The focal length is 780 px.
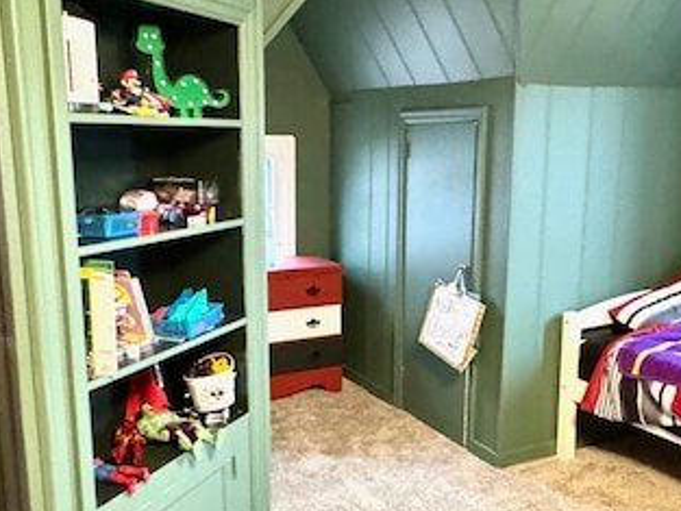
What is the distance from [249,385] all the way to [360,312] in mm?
1846

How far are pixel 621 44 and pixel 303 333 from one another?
6.81 ft

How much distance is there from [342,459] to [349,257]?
53.2 inches

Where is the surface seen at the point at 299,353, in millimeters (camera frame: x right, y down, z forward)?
(-215, 524, 4120)

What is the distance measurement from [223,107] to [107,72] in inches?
13.0

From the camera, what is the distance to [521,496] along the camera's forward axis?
298 cm

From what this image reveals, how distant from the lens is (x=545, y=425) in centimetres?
336

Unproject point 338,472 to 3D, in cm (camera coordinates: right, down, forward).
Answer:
(-1, 91, 322)

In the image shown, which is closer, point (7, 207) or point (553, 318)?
point (7, 207)

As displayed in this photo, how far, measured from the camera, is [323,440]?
3564 mm

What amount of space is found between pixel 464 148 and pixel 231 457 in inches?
67.0

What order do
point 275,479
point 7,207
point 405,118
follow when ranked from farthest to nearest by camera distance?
point 405,118 > point 275,479 > point 7,207

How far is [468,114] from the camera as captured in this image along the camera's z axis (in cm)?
334

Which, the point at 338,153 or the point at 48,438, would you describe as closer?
the point at 48,438

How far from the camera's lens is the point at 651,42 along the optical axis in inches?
127

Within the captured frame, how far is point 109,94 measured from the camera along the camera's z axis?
2.10m

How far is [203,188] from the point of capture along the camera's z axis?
2400mm

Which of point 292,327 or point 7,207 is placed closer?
point 7,207

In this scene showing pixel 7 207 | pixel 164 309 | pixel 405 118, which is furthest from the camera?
pixel 405 118

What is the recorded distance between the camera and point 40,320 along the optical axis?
1690 millimetres

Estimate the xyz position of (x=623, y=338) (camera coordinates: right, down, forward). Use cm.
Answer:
(119, 35, 320)

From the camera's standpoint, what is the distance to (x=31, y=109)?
165cm

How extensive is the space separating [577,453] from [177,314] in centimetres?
200
